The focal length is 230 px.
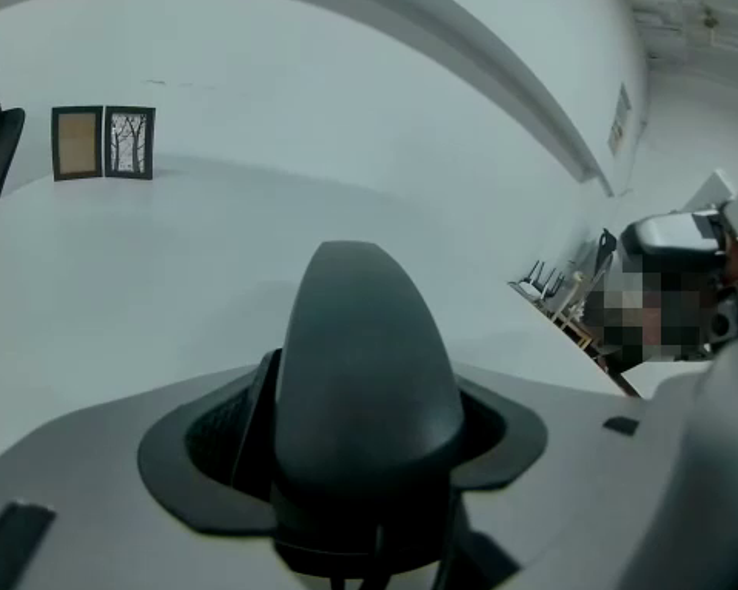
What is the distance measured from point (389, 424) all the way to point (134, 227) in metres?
0.34

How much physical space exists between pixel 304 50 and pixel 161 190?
0.55 m

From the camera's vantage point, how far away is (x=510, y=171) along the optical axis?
961 mm

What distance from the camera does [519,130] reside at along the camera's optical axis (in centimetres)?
82.3

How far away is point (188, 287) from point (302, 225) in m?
0.22

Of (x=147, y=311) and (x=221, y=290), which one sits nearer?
(x=147, y=311)

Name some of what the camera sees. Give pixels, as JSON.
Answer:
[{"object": "telephone", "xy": [365, 368]}]

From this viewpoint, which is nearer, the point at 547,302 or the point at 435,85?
the point at 435,85

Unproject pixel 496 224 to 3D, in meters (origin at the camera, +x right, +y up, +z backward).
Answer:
(0.708, 0.370, -1.158)

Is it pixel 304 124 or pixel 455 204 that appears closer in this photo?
pixel 304 124

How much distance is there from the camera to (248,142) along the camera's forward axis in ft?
1.74

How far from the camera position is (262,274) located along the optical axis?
0.22 metres

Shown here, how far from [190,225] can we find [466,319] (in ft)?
1.24

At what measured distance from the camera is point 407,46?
485 mm

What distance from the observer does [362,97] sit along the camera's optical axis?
0.56 m

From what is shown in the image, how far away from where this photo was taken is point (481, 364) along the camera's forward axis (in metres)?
0.23

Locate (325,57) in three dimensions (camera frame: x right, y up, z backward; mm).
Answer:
(-111, 668, -447)

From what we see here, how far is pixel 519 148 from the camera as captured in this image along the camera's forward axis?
0.89m
